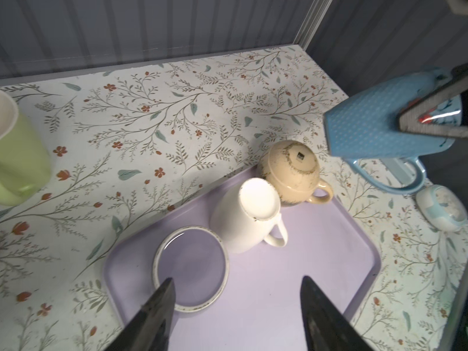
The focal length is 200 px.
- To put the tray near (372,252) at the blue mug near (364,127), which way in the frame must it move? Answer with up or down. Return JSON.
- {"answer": "up"}
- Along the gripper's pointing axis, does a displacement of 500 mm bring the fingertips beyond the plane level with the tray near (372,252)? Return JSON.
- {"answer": true}
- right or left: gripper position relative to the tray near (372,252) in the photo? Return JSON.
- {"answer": "left"}
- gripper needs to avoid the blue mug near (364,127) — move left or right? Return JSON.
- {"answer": "left"}
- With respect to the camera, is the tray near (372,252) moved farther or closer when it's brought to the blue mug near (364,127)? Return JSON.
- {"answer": "closer"}
